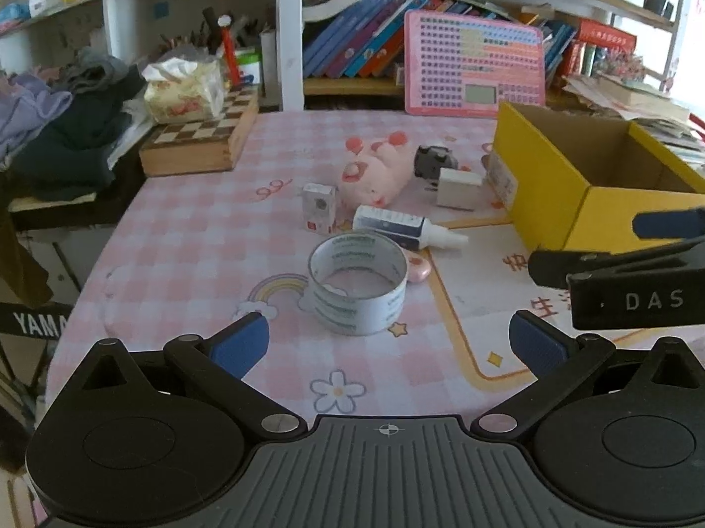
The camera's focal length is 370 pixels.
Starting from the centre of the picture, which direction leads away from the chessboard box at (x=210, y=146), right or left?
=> right
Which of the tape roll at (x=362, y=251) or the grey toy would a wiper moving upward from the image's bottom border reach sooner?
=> the tape roll
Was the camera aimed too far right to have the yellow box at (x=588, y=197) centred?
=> no
